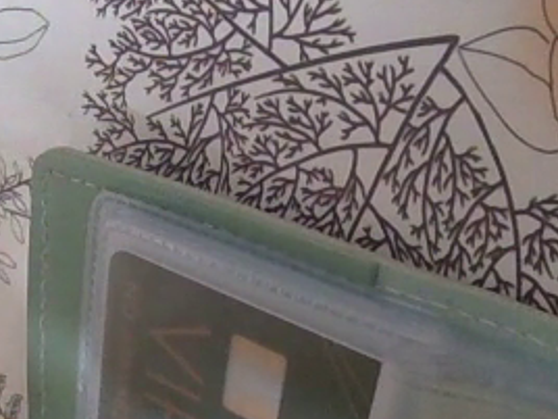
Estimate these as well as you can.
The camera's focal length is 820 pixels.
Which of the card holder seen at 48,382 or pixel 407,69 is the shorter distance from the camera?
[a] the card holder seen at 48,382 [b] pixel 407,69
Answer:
b
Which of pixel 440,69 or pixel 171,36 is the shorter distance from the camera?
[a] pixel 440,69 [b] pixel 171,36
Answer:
a
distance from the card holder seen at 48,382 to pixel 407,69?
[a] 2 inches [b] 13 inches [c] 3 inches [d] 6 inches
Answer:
c
